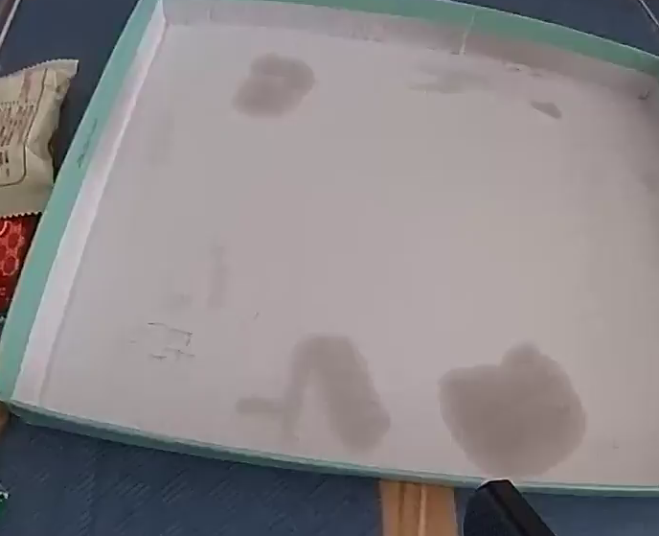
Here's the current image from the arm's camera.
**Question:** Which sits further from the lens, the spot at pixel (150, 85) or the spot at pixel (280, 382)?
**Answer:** spot at pixel (150, 85)

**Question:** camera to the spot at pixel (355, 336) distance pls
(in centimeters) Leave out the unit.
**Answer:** 21.2

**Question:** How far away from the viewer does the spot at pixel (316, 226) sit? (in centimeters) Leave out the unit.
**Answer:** 23.4

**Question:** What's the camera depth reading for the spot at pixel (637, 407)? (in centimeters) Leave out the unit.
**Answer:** 20.9

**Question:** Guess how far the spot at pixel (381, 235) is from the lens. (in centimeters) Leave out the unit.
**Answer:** 23.6

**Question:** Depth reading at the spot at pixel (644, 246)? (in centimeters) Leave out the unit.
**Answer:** 25.0

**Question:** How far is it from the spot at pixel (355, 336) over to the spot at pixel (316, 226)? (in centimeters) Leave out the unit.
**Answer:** 4.9

